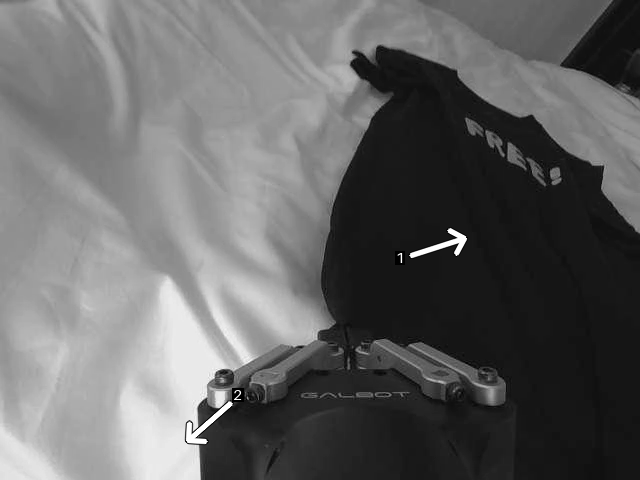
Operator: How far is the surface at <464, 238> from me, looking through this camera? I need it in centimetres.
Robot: 36.2 centimeters
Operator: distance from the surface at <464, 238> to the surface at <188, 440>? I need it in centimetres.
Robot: 27.8 centimeters
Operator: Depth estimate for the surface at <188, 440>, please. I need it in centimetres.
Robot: 19.9 centimeters
